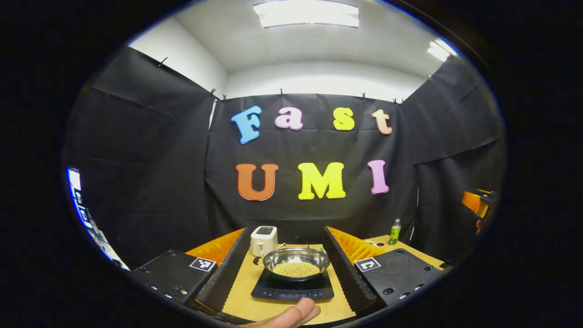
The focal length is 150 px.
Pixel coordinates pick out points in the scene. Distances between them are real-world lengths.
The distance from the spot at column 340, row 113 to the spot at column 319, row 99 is 8.9 inches.
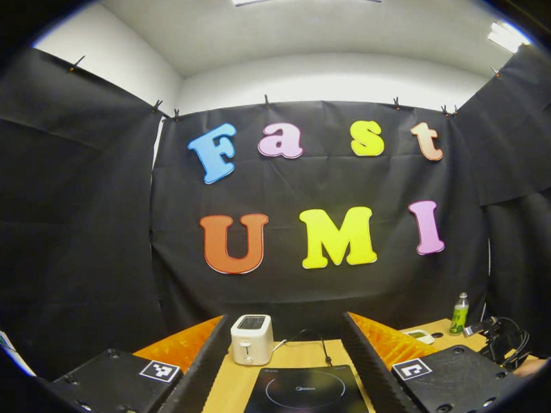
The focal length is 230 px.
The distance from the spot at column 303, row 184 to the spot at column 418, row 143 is 28.9 inches.
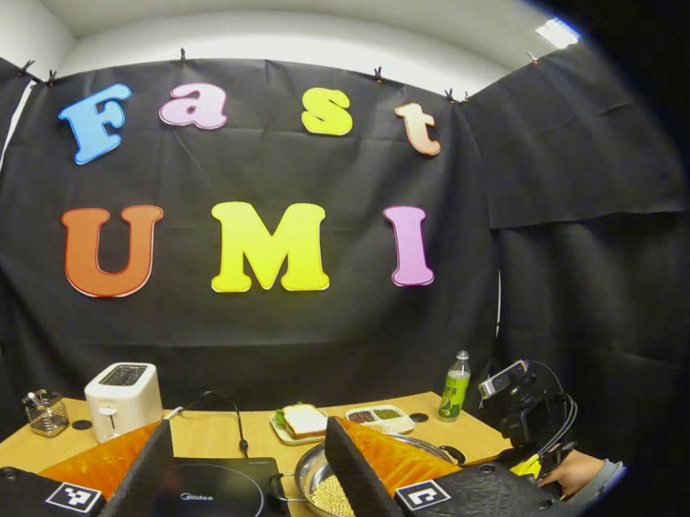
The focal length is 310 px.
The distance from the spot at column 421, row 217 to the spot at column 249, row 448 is 35.9 inches.
